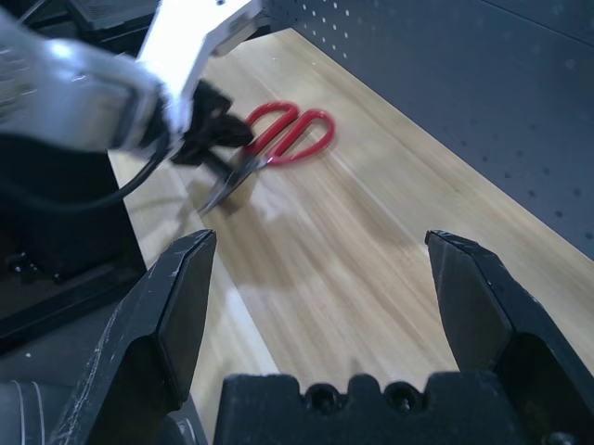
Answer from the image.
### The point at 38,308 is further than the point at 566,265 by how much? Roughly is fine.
Around 0.56 meters.

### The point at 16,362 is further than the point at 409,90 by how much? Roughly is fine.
Around 0.46 meters.

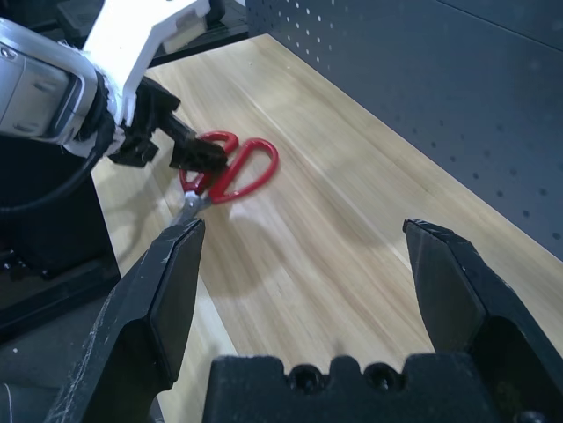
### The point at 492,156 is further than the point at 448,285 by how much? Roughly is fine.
Around 0.17 meters.

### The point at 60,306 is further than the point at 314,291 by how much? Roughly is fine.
Around 0.58 meters.

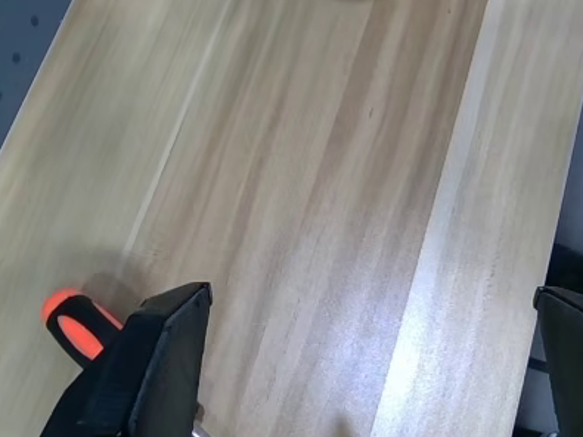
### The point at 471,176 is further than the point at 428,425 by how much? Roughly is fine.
Around 0.04 meters.

